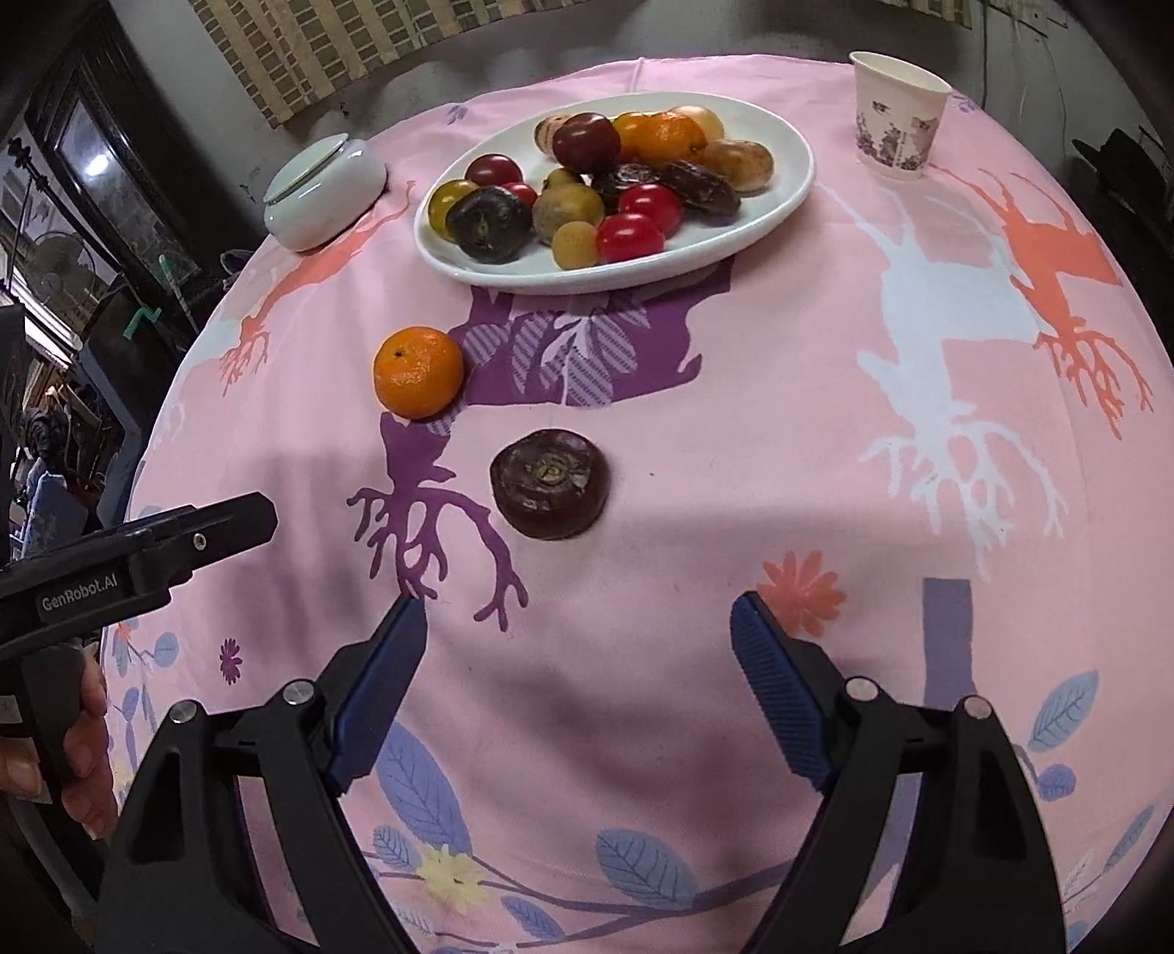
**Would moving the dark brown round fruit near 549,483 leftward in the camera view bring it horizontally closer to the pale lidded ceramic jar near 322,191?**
yes

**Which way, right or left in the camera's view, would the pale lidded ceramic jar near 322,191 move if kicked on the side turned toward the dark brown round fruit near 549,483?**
left

